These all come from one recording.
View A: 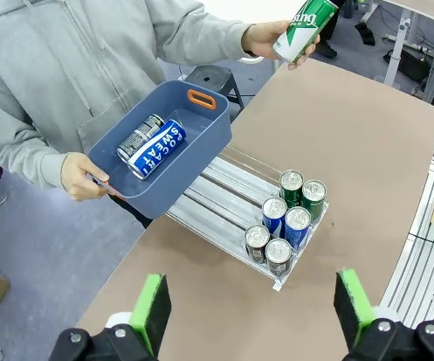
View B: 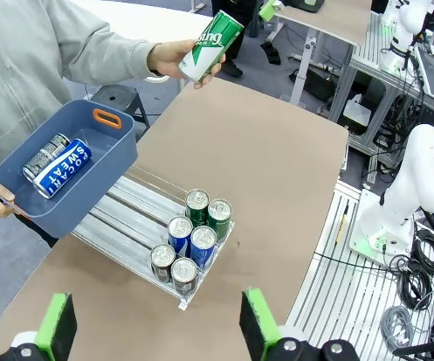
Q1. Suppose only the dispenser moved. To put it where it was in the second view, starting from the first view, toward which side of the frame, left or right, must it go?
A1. Left.

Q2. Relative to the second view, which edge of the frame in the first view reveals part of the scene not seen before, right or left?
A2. Left.

